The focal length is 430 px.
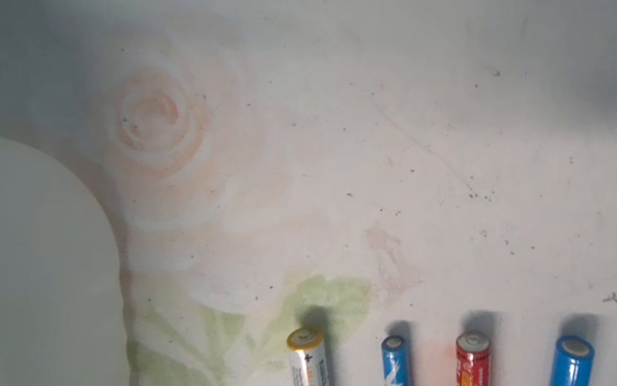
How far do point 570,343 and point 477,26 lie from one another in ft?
0.370

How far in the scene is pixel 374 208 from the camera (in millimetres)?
163

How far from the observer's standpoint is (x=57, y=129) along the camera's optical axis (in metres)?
0.200

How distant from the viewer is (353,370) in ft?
0.610

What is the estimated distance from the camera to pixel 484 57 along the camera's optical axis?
0.135 meters

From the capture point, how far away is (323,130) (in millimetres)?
161

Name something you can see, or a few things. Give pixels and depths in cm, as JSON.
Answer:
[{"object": "box", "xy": [24, 260], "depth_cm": 16.0}]

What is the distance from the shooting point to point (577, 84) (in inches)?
4.94

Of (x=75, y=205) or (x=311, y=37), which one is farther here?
(x=75, y=205)

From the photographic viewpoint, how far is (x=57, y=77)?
0.193 metres

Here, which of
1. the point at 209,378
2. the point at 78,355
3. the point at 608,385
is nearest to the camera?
the point at 608,385

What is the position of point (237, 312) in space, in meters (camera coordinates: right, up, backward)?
(-0.026, -0.046, -0.197)

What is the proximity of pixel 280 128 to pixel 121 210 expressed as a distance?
0.076 metres

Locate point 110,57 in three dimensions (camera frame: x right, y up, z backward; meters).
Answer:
(-0.067, 0.046, -0.183)

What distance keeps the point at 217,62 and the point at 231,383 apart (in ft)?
0.421

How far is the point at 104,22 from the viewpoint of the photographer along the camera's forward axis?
18.0 cm

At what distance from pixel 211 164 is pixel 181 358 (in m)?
0.086

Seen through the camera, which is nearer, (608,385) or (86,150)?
(608,385)
